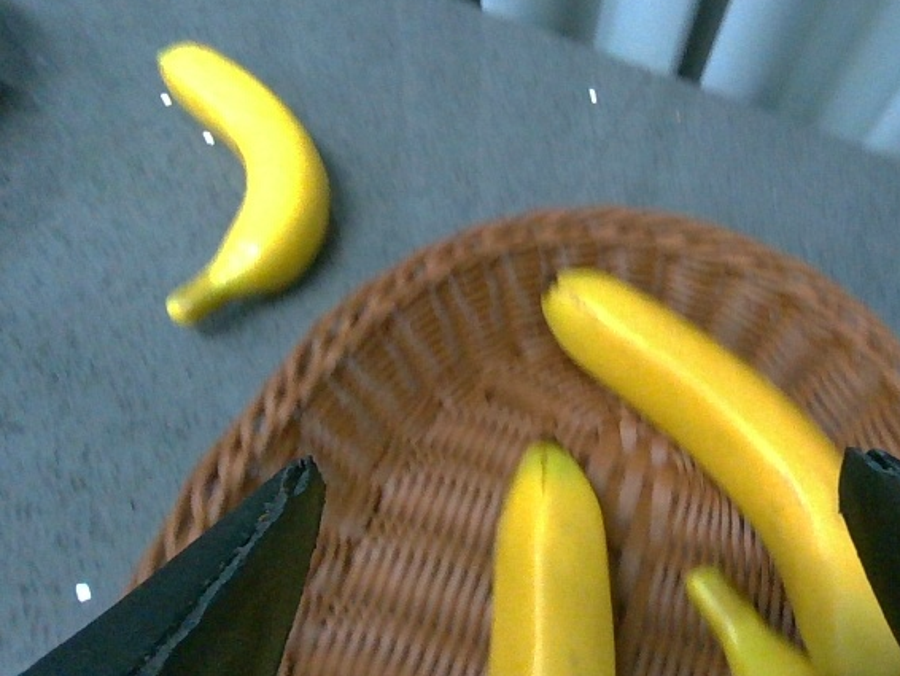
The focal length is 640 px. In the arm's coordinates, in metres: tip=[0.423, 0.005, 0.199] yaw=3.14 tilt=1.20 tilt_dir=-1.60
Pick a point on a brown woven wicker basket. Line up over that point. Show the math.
Brown woven wicker basket: pixel (418, 390)
Where the gripper would land: (497, 645)
Error right in the image ≈ -0.034 m
Error up in the image ≈ 0.098 m
Image right, in the arm's axes = (cos(yaw), sin(yaw)) = (cos(3.14), sin(3.14)) = (-1.000, 0.002)
Image up, in the arm's axes = (-sin(yaw), cos(yaw)) = (-0.002, -1.000)
Move = error right × image right + error up × image up = -0.034 × (-1.000, 0.002) + 0.098 × (-0.002, -1.000) = (0.034, -0.098) m
Target = tip + move = (0.423, 0.005) + (0.034, -0.098) = (0.457, -0.093) m
Length of the move = √(0.034² + (-0.098)²) = 0.104 m
Lined up before the move (within 0.02 m)? 0.104 ≥ 0.02, so no
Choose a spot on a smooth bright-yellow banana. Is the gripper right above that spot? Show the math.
Smooth bright-yellow banana: pixel (552, 629)
Where the gripper would land: (497, 645)
Error right in the image ≈ 0.017 m
Error up in the image ≈ 0.003 m
Image right, in the arm's axes = (cos(yaw), sin(yaw)) = (cos(3.14), sin(3.14)) = (-1.000, 0.002)
Image up, in the arm's axes = (-sin(yaw), cos(yaw)) = (-0.002, -1.000)
Move = error right × image right + error up × image up = 0.017 × (-1.000, 0.002) + 0.003 × (-0.002, -1.000) = (-0.017, -0.003) m
Target = tip + move = (0.423, 0.005) + (-0.017, -0.003) = (0.406, 0.002) m
Length of the move = √((-0.017)² + (-0.003)²) = 0.017 m
Lined up (within 0.02 m)? 0.017 < 0.02, so yes
